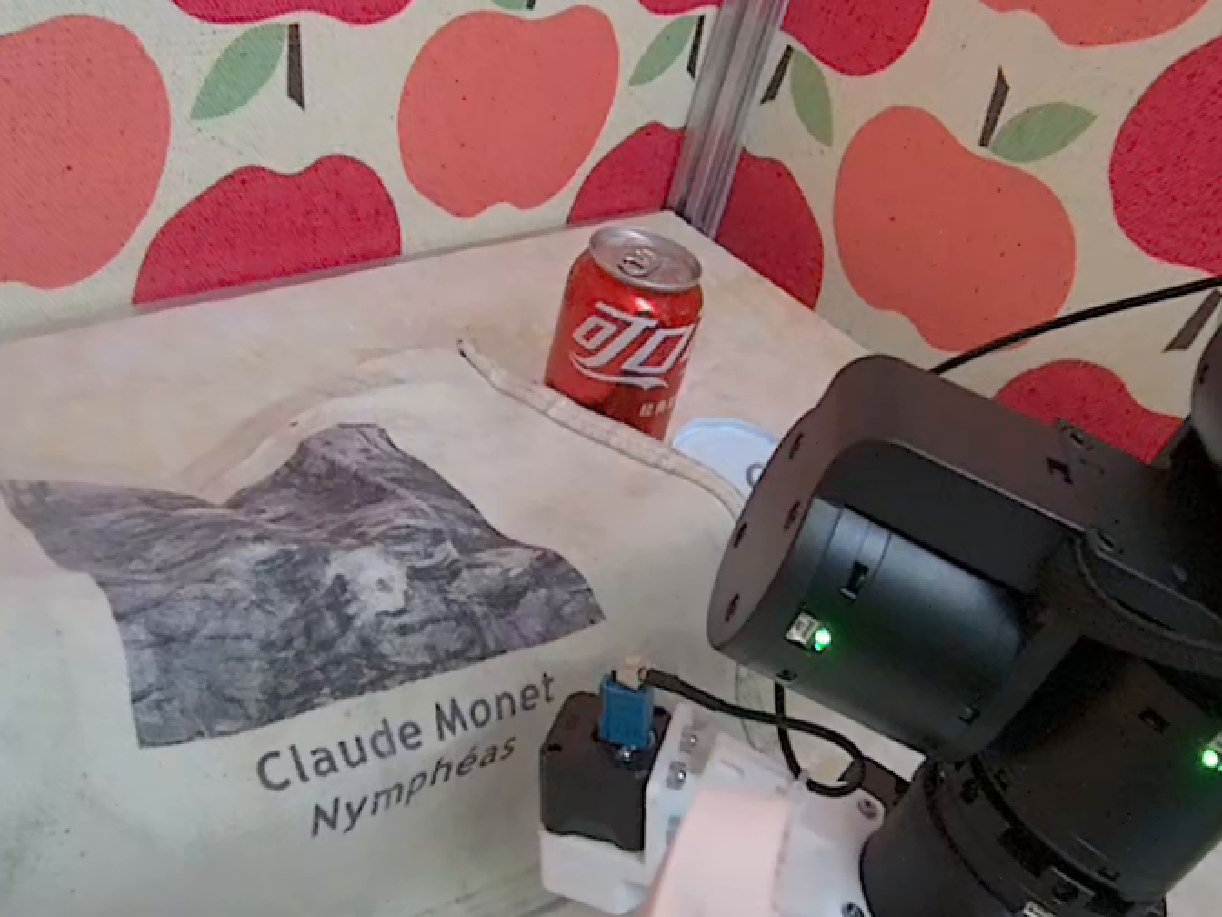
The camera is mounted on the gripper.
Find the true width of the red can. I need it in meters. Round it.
0.06
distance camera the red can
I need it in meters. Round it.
0.54
